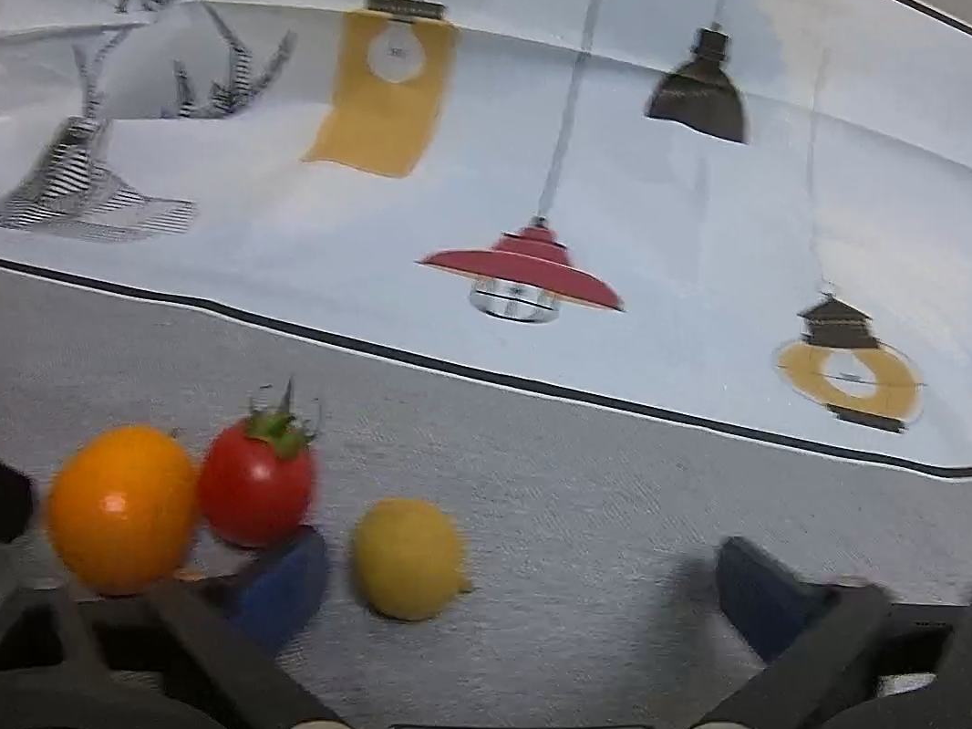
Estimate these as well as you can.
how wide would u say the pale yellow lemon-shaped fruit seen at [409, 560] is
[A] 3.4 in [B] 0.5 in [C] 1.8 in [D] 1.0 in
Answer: [D]
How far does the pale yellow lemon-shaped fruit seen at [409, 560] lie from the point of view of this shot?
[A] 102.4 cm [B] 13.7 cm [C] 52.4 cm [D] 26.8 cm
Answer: [B]
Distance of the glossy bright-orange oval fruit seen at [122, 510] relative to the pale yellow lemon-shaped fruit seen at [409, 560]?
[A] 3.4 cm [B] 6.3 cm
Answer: [B]
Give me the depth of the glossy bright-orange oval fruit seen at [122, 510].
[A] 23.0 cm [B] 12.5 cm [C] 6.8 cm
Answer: [B]
